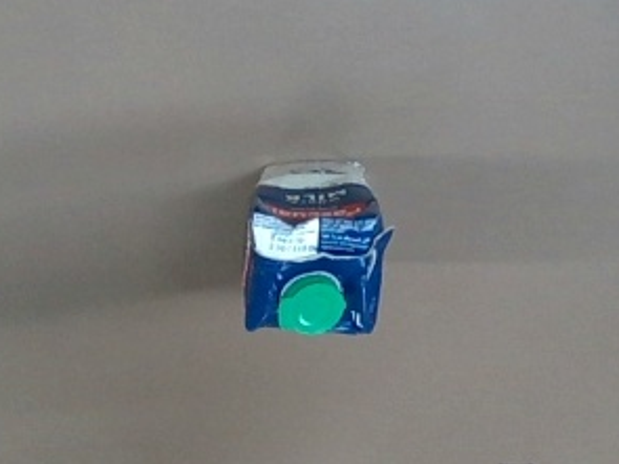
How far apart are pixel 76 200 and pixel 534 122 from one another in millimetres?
346

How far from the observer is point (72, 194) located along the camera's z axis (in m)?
0.613

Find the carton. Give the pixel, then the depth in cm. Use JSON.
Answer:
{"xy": [315, 252], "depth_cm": 40.9}

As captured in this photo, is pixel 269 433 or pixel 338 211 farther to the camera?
pixel 269 433

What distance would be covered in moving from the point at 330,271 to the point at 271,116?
8.35 inches

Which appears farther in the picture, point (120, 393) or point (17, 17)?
point (120, 393)

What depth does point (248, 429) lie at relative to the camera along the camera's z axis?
664 millimetres

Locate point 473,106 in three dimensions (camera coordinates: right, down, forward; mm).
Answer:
(119, -92, 587)

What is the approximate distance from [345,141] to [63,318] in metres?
0.260

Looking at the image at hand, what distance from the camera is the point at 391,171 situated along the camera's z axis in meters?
0.602

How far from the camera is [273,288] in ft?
1.359

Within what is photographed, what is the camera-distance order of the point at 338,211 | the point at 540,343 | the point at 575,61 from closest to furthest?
the point at 338,211, the point at 575,61, the point at 540,343

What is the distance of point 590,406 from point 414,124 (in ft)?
0.878

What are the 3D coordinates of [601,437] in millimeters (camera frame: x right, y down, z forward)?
(234, 164, 658)

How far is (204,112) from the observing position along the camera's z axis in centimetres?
59.4

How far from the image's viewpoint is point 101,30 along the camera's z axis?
22.80 inches

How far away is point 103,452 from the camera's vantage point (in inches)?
26.51

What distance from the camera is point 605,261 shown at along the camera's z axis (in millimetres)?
617
